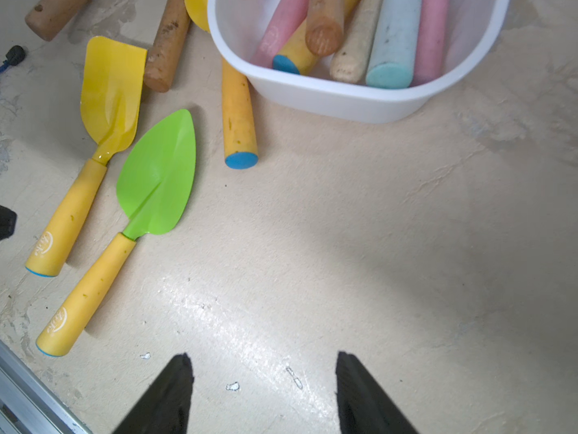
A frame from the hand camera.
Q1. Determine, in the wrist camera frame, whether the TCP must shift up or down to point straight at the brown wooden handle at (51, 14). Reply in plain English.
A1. In my own camera frame, to point at the brown wooden handle at (51, 14) I have to go up.

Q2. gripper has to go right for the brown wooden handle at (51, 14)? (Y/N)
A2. N

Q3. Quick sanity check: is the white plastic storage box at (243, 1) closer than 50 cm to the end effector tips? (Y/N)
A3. Y

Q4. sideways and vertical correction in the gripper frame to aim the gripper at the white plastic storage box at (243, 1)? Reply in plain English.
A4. The alignment correction needed for the white plastic storage box at (243, 1) in gripper coordinates is 1.5 cm left and 12.9 cm up.

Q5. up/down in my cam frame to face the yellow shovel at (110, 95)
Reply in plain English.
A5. For the jaws to point directly at the yellow shovel at (110, 95), the camera frame direction is up.

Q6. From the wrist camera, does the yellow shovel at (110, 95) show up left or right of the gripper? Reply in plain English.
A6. The yellow shovel at (110, 95) is positioned to the gripper's left.

